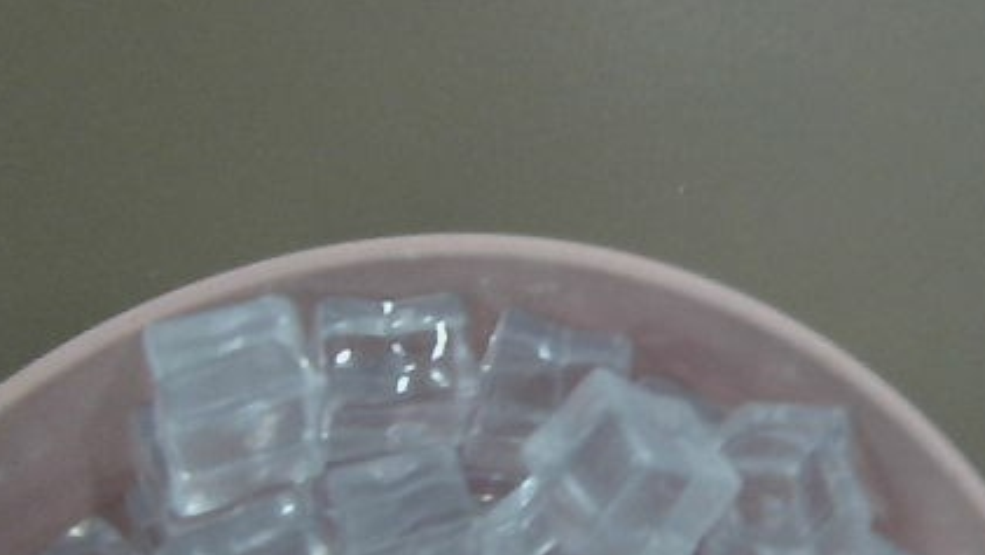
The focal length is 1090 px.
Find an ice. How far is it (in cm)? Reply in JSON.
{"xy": [237, 387], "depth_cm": 17.6}
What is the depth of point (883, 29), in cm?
29.9
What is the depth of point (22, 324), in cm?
24.6
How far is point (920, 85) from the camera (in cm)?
29.6
